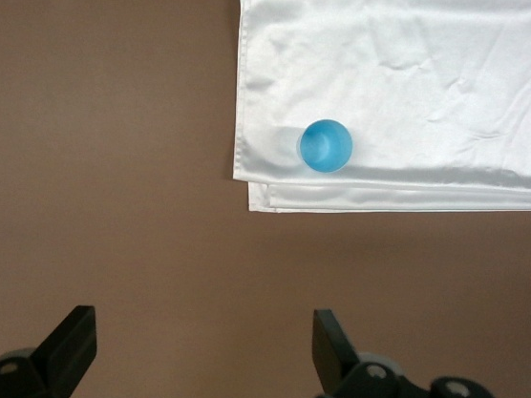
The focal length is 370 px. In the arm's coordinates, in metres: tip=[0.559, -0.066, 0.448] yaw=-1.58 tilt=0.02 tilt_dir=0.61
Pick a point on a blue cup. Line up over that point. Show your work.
Blue cup: pixel (326, 143)
Going straight down, the gripper lands at: (225, 204)
Gap right in the image ≈ 0.150 m
Gap up in the image ≈ 0.093 m
Image right, in the arm's axes = (cos(yaw), sin(yaw)) = (cos(-1.58), sin(-1.58)) = (-0.009, -1.000)
Image up, in the arm's axes = (-sin(yaw), cos(yaw)) = (1.000, -0.009)
Move = gap right × image right + gap up × image up = 0.150 × (-0.009, -1.000) + 0.093 × (1.000, -0.009) = (0.092, -0.151) m
New position = tip + move = (0.559, -0.066) + (0.092, -0.151) = (0.651, -0.217) m
Length of the move = √(0.092² + (-0.151)²) = 0.177 m
Already lined up (within 0.02 m)? 0.177 ≥ 0.02, so no
